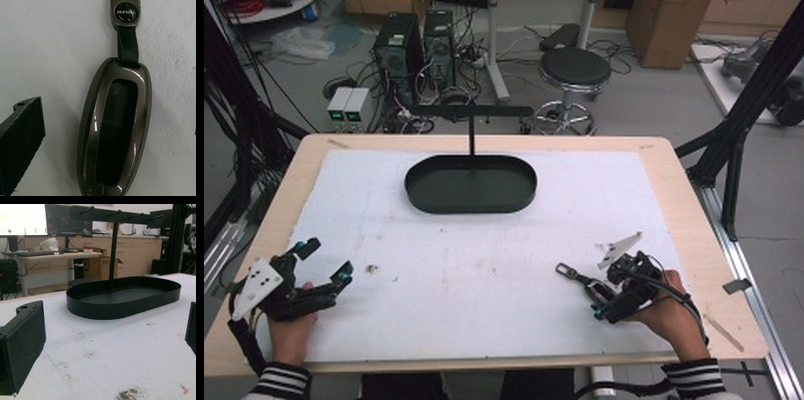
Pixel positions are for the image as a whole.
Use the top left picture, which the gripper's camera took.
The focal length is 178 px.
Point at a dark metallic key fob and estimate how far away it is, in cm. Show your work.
Position in the image: (113, 135)
Edges: (88, 93), (150, 105)
Size in the image = sqrt((150 - 88)**2 + (105 - 93)**2) = 63 px
Actual size ~ 3.9 cm
Distance from the camera = focal length * actual size / size in the image = 178 * 3.9 / 63 = 11.0 cm
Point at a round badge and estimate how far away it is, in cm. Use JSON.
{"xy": [125, 12], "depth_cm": 11.9}
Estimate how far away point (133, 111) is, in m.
0.107
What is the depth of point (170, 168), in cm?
12.2
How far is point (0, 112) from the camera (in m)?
0.122
